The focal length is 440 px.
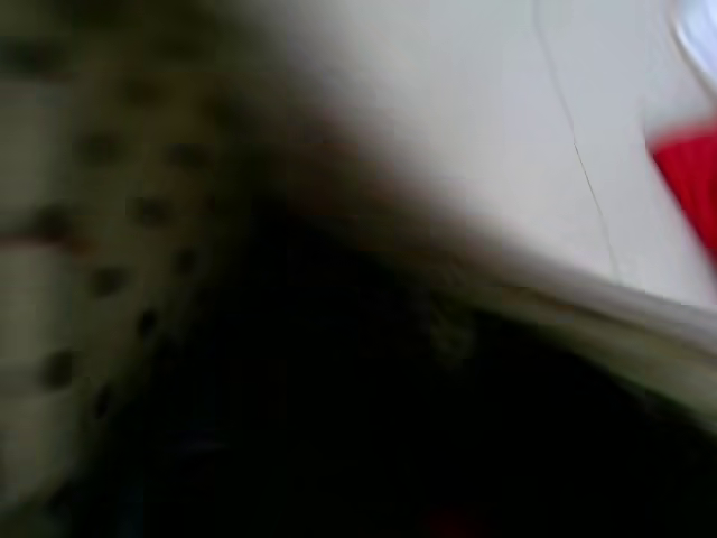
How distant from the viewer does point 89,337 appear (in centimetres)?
6.9

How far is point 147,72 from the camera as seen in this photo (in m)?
0.065

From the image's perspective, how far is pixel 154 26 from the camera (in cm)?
6.5

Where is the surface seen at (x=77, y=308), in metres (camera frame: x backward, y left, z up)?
(-0.065, 0.041, -0.006)

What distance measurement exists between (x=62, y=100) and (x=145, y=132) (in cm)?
1.5

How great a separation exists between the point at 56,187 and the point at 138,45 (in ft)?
0.077

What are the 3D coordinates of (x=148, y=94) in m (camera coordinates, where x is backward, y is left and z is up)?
(-0.067, 0.031, 0.026)

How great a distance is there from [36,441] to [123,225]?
34mm

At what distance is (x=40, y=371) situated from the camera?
6.2cm

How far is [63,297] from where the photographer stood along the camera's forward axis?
0.063 meters

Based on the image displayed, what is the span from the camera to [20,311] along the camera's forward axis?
0.192ft

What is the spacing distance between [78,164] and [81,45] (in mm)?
15

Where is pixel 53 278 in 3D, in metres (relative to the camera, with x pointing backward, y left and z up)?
(-0.061, 0.041, -0.001)

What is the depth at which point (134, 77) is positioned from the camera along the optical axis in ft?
0.208

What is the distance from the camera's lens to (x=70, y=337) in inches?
2.57

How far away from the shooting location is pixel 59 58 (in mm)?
53
